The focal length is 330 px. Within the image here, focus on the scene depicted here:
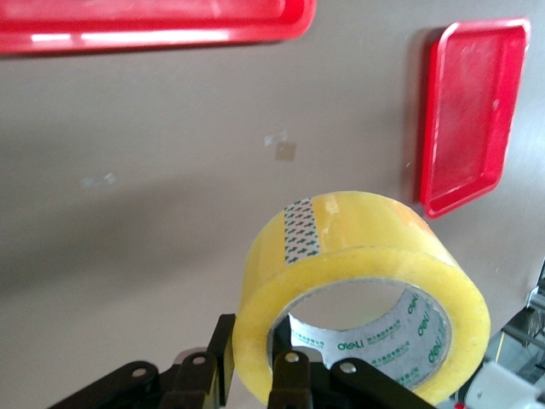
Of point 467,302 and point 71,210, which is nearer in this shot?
point 467,302

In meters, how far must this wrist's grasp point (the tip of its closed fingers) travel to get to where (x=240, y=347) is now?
0.02

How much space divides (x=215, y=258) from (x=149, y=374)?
1.100 feet

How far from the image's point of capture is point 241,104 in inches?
15.50

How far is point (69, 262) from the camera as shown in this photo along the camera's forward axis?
1.136 ft

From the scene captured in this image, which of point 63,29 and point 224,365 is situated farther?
point 63,29

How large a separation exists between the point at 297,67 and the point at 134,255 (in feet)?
1.00

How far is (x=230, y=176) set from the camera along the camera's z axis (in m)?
0.42

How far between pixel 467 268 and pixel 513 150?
31.5 cm

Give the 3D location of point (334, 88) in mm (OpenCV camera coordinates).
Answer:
(82, -167, 458)

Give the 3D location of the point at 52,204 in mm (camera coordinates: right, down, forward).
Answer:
(-219, -4, 322)

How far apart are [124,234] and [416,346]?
1.034ft

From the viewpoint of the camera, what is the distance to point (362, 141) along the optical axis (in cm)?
51.8

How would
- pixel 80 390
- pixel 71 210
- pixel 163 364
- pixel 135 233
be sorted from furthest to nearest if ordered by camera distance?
pixel 163 364
pixel 135 233
pixel 71 210
pixel 80 390

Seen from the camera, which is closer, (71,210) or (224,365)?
(224,365)

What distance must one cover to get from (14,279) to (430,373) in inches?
14.67

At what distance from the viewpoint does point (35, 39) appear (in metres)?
0.27

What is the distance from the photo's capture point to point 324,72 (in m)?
0.44

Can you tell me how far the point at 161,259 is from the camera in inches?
15.76

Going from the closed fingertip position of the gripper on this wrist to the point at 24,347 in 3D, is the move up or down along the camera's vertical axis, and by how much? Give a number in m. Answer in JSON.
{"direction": "down", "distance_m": 0.086}

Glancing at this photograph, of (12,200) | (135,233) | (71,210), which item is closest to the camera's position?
(12,200)

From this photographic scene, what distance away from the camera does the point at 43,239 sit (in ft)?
1.07

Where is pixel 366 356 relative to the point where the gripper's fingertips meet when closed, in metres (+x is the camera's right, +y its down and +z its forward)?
(0.063, 0.023, 0.025)

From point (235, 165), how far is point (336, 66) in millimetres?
197

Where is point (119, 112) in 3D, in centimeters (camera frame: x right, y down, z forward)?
(-15.6, -9.5, 32.9)

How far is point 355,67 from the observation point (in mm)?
467

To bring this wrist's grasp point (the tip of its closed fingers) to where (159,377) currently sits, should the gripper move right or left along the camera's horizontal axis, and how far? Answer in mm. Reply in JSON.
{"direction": "left", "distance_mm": 30}
